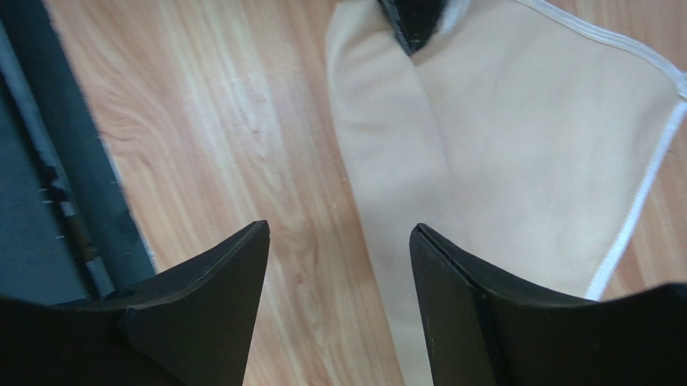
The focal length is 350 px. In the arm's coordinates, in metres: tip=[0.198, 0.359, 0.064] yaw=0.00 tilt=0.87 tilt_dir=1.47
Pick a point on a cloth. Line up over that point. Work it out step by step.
Cloth: at (506, 129)
Where the gripper would land: (329, 220)
Offset right in the picture ≈ 0.105 m
Offset up in the picture ≈ 0.051 m
Picture right, in the arm's axes = (cos(yaw), sin(yaw)) = (cos(0.00), sin(0.00)) = (1.000, 0.000)
Picture up, in the arm's axes = (-sin(yaw), cos(yaw)) = (0.000, 1.000)
Move = offset right × picture right + offset up × picture up = 0.105 × (1.000, 0.000) + 0.051 × (0.000, 1.000) = (0.105, 0.051) m
New position = tip + move = (0.198, 0.359) + (0.105, 0.051) = (0.303, 0.410) m
Length of the move = √(0.105² + 0.051²) = 0.117 m
Lined up before the move (within 0.02 m)? 0.117 ≥ 0.02, so no
